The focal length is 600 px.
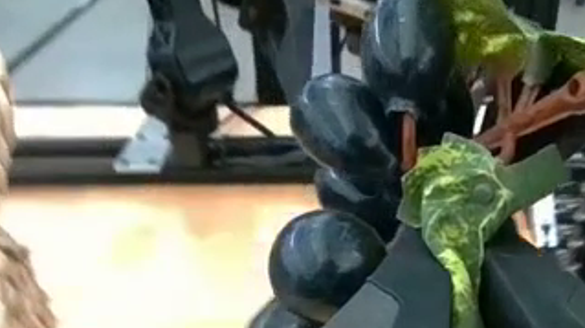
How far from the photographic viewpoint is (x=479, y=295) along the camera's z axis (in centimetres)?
8.0

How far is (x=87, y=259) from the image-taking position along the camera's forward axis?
0.600 metres

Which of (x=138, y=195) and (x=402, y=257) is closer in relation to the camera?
(x=402, y=257)

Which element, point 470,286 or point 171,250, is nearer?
point 470,286

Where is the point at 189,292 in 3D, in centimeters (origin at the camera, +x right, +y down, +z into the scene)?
(-8.7, 11.3, 55.1)

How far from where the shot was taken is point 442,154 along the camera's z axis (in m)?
0.103

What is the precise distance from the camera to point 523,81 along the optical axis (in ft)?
0.381

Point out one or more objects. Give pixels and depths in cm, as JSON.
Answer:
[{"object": "grapes", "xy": [353, 132], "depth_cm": 12.3}]

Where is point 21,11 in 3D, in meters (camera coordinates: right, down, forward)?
(-1.547, -0.887, 3.702)

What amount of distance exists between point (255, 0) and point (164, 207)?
38.5 centimetres

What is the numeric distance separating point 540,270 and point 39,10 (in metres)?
4.042

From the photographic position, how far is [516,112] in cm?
11.1

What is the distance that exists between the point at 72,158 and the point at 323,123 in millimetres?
652

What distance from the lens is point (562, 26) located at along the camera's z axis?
10.245 ft

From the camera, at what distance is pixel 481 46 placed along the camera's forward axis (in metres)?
0.122

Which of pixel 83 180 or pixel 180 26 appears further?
pixel 83 180

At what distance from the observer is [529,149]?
0.109m
